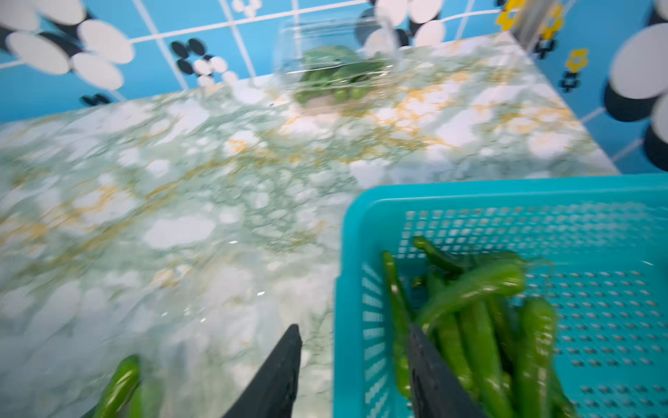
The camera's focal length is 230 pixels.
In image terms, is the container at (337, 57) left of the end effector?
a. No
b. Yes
b. Yes
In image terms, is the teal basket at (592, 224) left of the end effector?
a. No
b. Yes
a. No
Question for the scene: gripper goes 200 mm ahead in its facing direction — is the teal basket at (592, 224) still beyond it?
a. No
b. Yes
a. No
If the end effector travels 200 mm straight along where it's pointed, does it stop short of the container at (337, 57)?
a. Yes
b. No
a. Yes
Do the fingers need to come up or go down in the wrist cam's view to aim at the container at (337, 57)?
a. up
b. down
a. up
